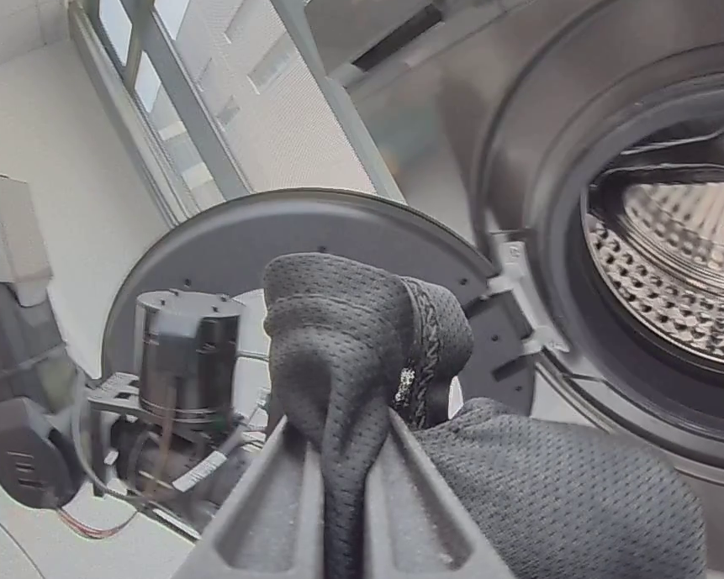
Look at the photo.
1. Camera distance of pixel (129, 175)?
343.1 centimeters
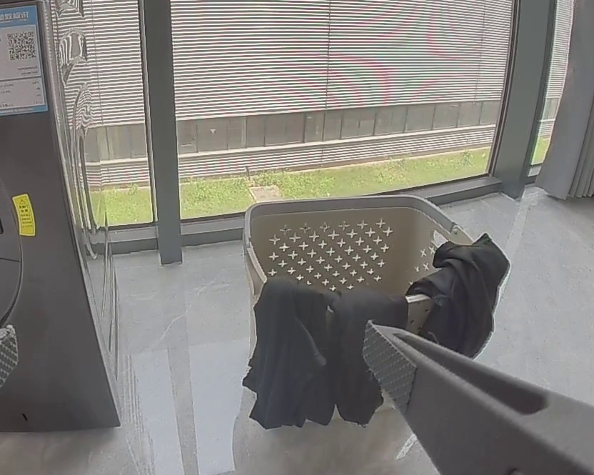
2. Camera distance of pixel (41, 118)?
30.0 centimeters
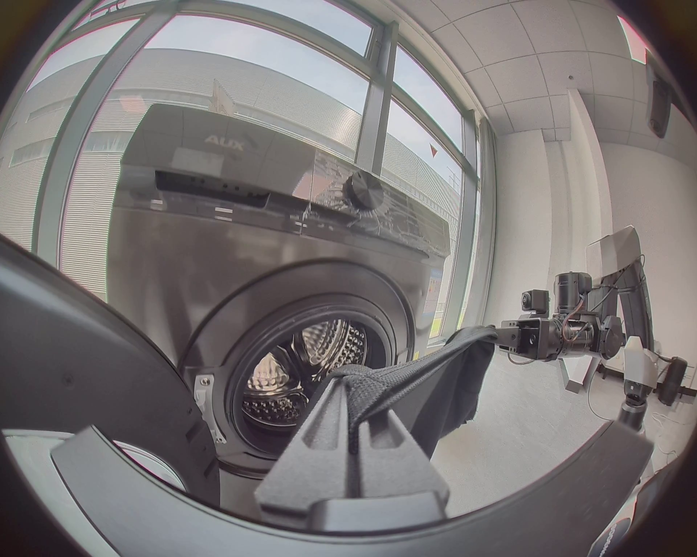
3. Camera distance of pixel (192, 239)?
15.2 centimeters
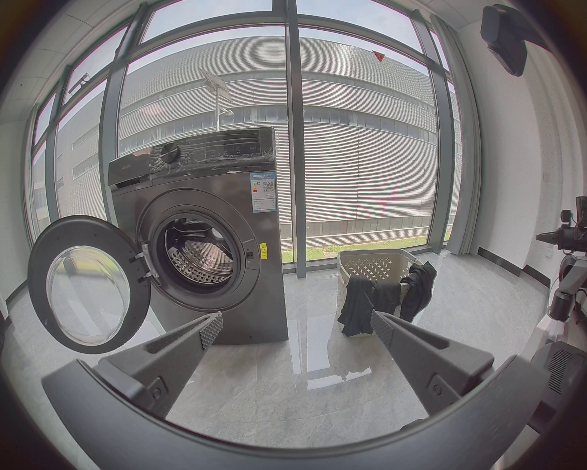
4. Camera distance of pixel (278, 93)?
83.1 centimeters
